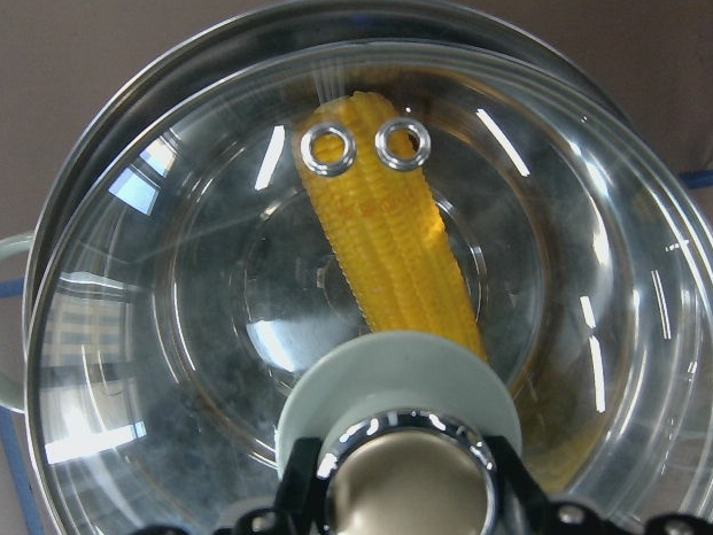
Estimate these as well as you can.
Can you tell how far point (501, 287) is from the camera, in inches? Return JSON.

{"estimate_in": 10.8}

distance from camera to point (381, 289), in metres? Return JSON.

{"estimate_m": 0.229}

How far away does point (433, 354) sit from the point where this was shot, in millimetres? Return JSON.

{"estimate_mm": 147}

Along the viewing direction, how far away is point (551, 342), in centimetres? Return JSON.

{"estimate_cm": 25.8}

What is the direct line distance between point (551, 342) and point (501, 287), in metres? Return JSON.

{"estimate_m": 0.037}

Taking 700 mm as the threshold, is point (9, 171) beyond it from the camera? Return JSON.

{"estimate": false}

